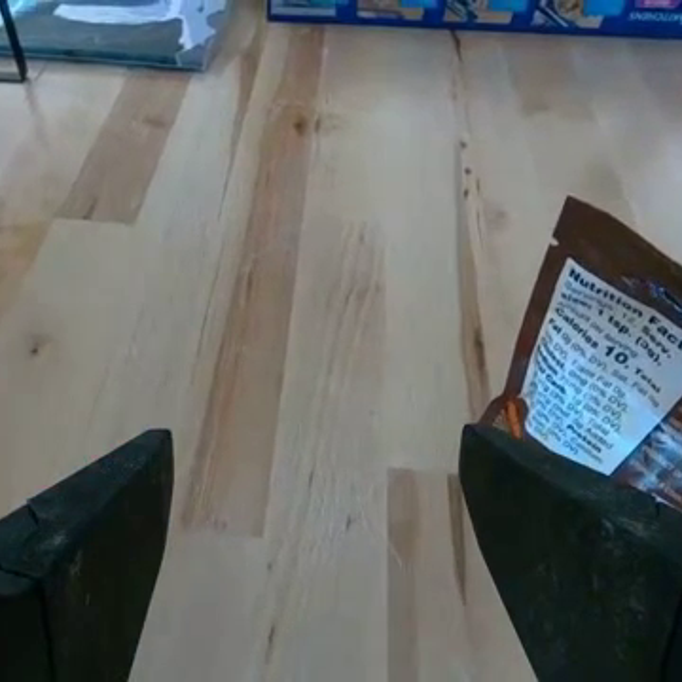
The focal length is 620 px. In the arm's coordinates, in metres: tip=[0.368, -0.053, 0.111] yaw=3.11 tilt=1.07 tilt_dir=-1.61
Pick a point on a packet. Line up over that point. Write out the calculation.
Packet: at (664, 389)
Spot straight below the gripper: (284, 646)
Offset right in the image ≈ 0.092 m
Offset up in the image ≈ 0.034 m
Image right, in the arm's axes = (cos(yaw), sin(yaw)) = (cos(3.11), sin(3.11)) = (-1.000, 0.032)
Image up, in the arm's axes = (-sin(yaw), cos(yaw)) = (-0.032, -1.000)
Move = offset right * image right + offset up * image up = 0.092 * (-1.000, 0.032) + 0.034 * (-0.032, -1.000) = (-0.093, -0.031) m
Goal = tip + move = (0.368, -0.053) + (-0.093, -0.031) = (0.275, -0.084) m
Distance to move = sqrt((-0.093)^2 + (-0.031)^2) = 0.098 m
Lined up to begin with (within 0.02 m)? 0.098 >= 0.02, so no
